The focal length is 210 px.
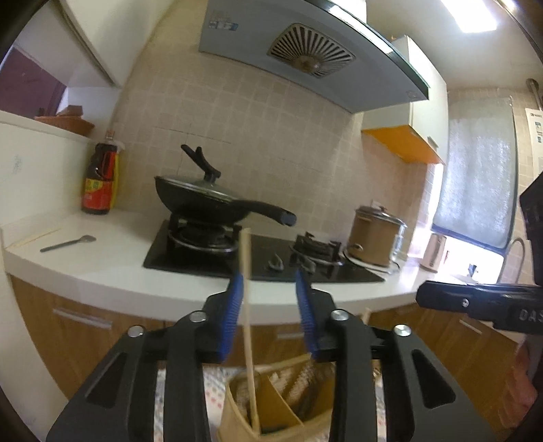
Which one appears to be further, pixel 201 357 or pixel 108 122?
pixel 108 122

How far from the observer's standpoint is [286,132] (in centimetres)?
92.0

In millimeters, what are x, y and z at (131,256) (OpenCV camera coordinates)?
(-295, 73, 368)

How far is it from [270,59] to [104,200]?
34.57 inches

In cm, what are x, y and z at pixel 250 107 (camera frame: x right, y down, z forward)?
(-9.4, -50.3, 83.4)

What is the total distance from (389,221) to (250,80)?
88.5 centimetres

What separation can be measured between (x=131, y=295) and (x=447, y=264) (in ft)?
5.62

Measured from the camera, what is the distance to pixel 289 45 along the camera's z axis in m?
0.61

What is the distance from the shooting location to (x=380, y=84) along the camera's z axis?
2.190ft

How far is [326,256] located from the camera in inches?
28.83

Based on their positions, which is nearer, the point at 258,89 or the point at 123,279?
the point at 123,279

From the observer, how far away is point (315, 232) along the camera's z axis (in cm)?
109.4

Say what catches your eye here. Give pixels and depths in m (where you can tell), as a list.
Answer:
- divided utensil holder (271, 405): 0.153 m
- chopstick (249, 336)
- white worktop (111, 271): 0.284 m

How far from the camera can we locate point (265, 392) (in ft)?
0.53

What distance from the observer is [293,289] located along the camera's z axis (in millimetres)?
446

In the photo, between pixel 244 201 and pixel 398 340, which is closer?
pixel 398 340

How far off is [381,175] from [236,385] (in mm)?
1366

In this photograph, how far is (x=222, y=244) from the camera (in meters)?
0.58
